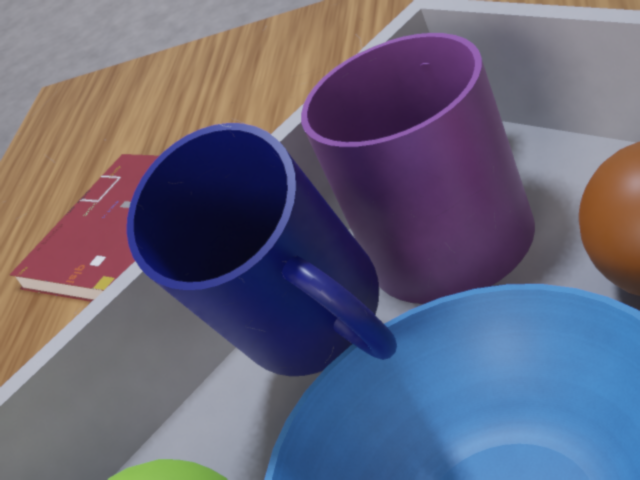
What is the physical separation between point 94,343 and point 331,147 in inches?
5.39

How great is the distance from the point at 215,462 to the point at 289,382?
0.051 meters

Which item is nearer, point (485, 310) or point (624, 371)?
point (624, 371)

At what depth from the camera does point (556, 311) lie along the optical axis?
405 mm

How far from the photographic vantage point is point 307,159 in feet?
1.740

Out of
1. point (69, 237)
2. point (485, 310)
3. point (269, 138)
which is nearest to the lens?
point (269, 138)

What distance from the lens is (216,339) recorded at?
1.683ft

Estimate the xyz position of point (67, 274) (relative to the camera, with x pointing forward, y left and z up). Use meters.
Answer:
(0.618, 0.150, -0.021)

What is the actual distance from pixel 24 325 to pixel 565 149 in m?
0.328

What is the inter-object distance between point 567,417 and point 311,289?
0.387 ft

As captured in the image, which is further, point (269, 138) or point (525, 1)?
point (525, 1)

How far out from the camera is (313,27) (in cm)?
77.7

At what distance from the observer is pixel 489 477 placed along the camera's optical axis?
40.1cm

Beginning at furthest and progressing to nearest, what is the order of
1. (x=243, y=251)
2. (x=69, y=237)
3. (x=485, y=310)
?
1. (x=69, y=237)
2. (x=243, y=251)
3. (x=485, y=310)

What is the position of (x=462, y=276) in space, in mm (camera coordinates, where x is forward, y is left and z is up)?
(480, -66, -17)

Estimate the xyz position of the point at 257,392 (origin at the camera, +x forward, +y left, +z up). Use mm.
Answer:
(492, 30, -72)

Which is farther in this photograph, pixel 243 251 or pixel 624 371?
pixel 243 251

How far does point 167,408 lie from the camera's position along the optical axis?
0.500m

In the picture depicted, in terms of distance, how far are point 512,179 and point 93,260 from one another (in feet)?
0.877

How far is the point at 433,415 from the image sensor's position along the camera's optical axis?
16.67 inches

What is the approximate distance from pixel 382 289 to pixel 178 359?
0.105 meters

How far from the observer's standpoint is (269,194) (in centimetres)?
44.1

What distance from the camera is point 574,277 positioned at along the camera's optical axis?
0.471 meters
